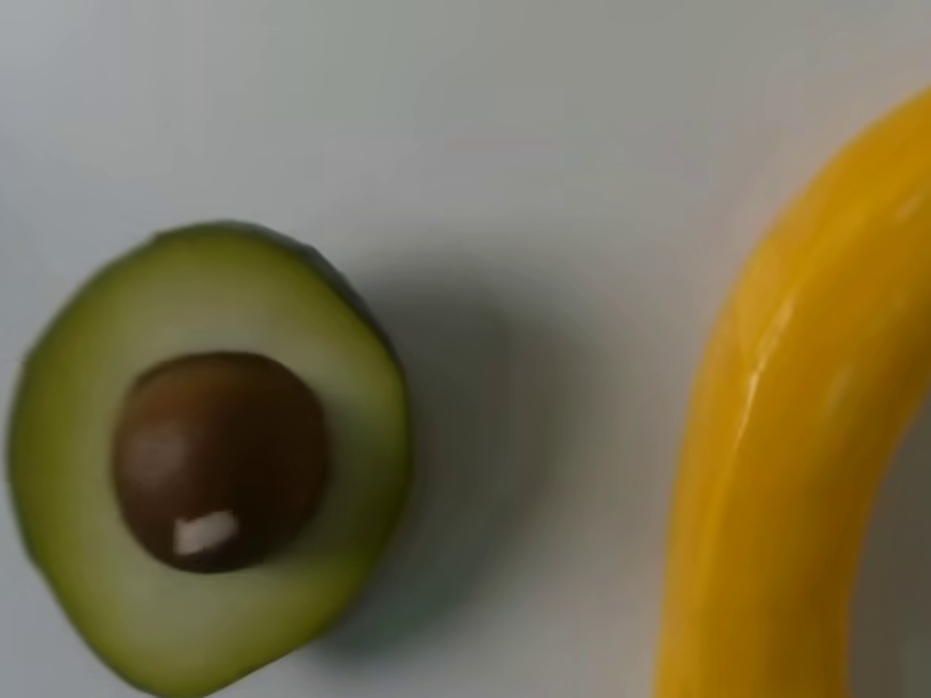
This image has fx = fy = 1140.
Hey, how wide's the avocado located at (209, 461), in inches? About 3.0 inches.
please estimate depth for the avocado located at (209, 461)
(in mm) It's about 187 millimeters away.
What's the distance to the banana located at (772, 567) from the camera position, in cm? Somewhere near 20.6 centimeters.
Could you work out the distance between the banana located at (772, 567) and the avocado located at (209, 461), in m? Straight line: 0.099 meters.
